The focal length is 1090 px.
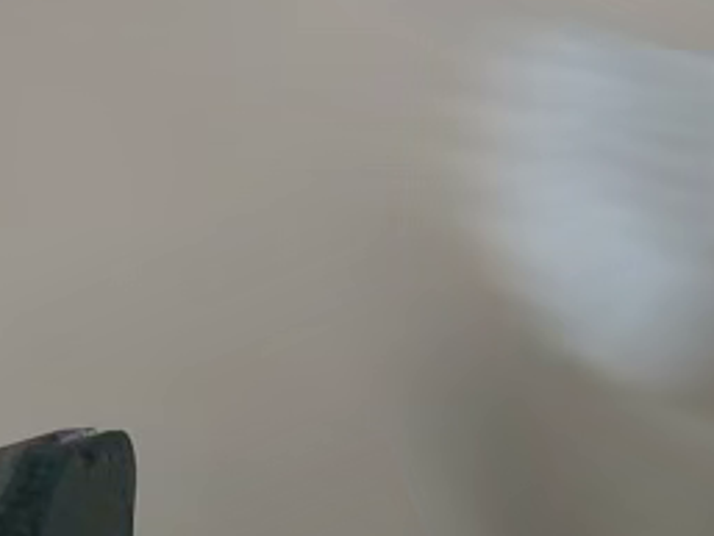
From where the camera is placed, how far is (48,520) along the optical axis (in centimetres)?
7.4

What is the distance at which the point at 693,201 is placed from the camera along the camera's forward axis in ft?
0.635

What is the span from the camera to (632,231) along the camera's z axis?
0.192 m

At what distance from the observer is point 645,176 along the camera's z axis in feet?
0.657
